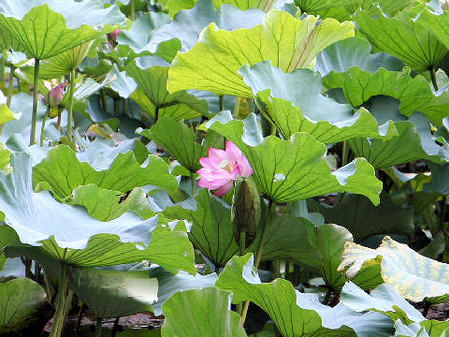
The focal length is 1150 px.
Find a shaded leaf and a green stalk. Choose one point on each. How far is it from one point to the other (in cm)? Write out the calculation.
Shaded leaf: pixel (295, 164), depth ≈ 296.3 cm
Green stalk: pixel (257, 256), depth ≈ 311.2 cm
Offset across the image ≈ 26.6 cm
Depth offset = 311.2 - 296.3 = 14.9 cm
Distance = √(offset across the image² + depth offset²) = √(26.6² + 14.9²) = 30.5 cm
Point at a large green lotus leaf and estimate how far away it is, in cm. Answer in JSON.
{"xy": [253, 50], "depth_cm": 326.1}
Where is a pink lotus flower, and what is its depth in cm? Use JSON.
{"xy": [223, 168], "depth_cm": 322.5}
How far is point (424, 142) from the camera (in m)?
3.528
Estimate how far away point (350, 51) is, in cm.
388.0
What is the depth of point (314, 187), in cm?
303.9
